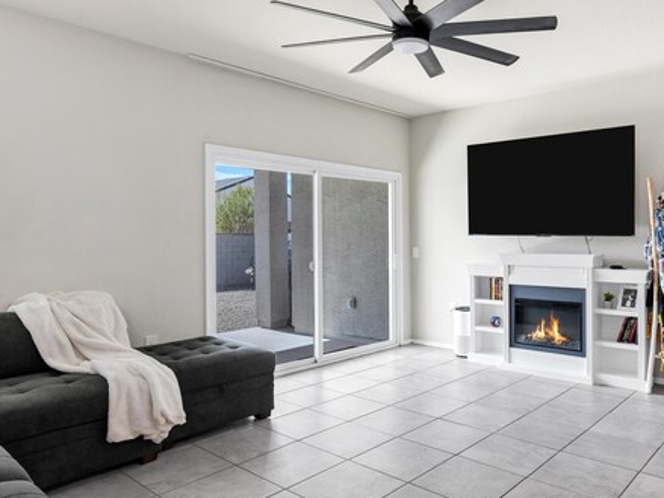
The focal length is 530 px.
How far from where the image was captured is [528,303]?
5.06 metres

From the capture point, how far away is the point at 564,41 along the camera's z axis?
379 centimetres

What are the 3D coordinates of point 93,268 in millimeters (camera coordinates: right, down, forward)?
(-1650, 134, 3939)

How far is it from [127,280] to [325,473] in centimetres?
209

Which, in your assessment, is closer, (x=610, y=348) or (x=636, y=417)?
(x=636, y=417)

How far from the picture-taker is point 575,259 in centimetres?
462

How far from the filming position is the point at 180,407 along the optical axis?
3327 millimetres

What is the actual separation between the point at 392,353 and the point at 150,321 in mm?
2769

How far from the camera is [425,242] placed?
632cm

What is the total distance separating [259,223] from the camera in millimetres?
5029

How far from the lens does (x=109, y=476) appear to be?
313cm

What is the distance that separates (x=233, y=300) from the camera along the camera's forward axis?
486cm

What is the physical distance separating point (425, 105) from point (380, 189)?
3.64 feet

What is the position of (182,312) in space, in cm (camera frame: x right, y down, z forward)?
(-118, 50, 443)

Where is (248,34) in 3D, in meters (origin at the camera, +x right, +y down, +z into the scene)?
(-0.58, -1.53, 3.84)

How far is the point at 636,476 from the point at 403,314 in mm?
3713

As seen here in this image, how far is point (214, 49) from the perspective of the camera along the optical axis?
418 centimetres

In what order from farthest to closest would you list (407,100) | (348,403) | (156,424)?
(407,100) > (348,403) > (156,424)

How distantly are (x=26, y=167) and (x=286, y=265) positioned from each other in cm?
231

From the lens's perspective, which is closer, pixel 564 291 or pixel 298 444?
pixel 298 444

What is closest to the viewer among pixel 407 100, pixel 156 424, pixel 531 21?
pixel 531 21

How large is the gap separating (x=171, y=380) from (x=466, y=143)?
13.3 ft

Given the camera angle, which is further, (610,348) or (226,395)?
(610,348)
